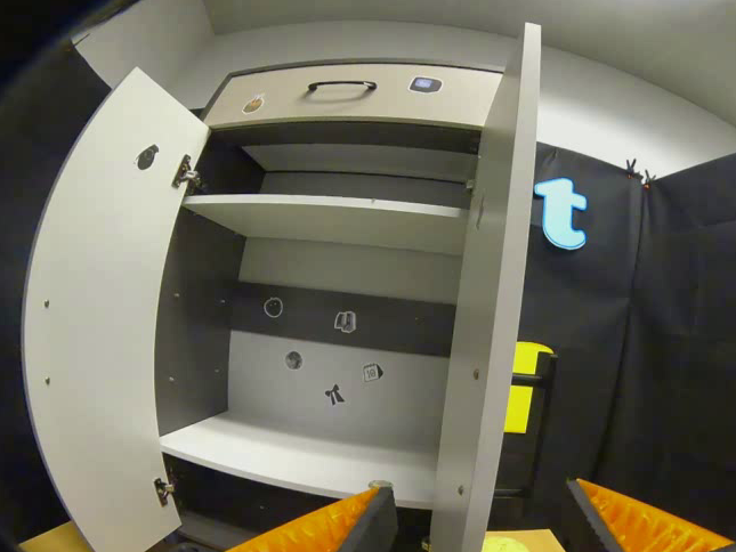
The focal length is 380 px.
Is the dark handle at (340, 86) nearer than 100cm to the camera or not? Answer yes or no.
Yes
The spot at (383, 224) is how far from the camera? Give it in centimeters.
Estimated at 58.7cm.
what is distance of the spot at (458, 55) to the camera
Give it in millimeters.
Roughly 1683mm from the viewpoint.
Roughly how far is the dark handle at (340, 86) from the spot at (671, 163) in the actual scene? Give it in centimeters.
My estimate is 172.3cm.
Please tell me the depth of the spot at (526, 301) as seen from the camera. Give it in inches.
The spot at (526, 301) sits about 40.9in away.
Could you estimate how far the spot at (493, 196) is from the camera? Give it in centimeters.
It's roughly 27.1cm from the lens.
